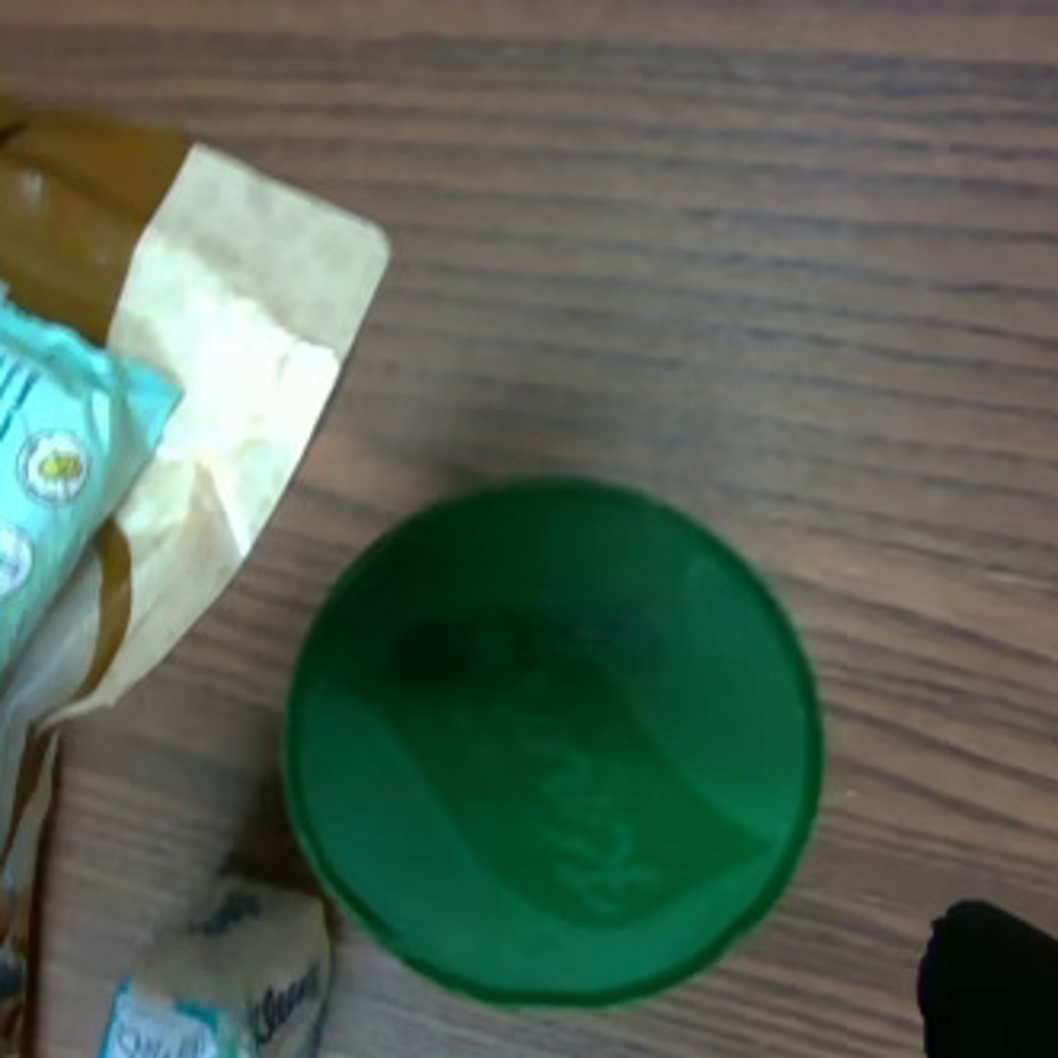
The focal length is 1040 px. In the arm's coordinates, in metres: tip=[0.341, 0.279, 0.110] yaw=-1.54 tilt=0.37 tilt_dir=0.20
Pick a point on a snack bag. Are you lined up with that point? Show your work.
Snack bag: at (206, 1056)
Spot straight below the gripper: (445, 839)
Gap right in the picture ≈ -0.039 m
Gap up in the picture ≈ -0.046 m
Picture right, in the arm's axes = (cos(yaw), sin(yaw)) = (cos(-1.54), sin(-1.54)) = (0.031, -1.000)
Picture up, in the arm's axes = (-sin(yaw), cos(yaw)) = (1.000, 0.031)
Move = gap right · picture right + gap up · picture up = -0.039 · (0.031, -1.000) + (-0.046) · (1.000, 0.031) = (-0.047, 0.038) m
Goal = tip + move = (0.341, 0.279) + (-0.047, 0.038) = (0.294, 0.317) m
Distance to move = √((-0.047)² + 0.038²) = 0.060 m
Lined up (within 0.02 m)? 0.060 ≥ 0.02, so no
